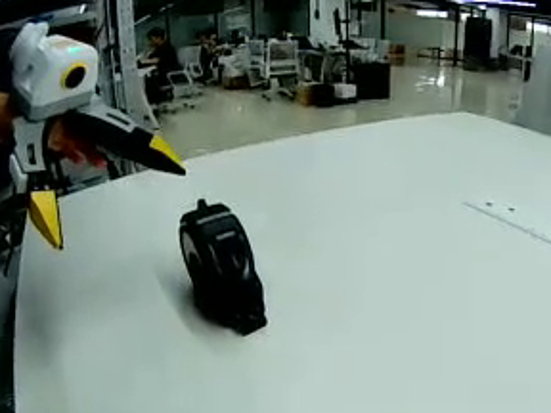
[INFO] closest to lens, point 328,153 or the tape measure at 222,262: the tape measure at 222,262
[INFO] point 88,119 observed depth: 0.35 meters
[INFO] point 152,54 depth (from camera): 4.98 meters
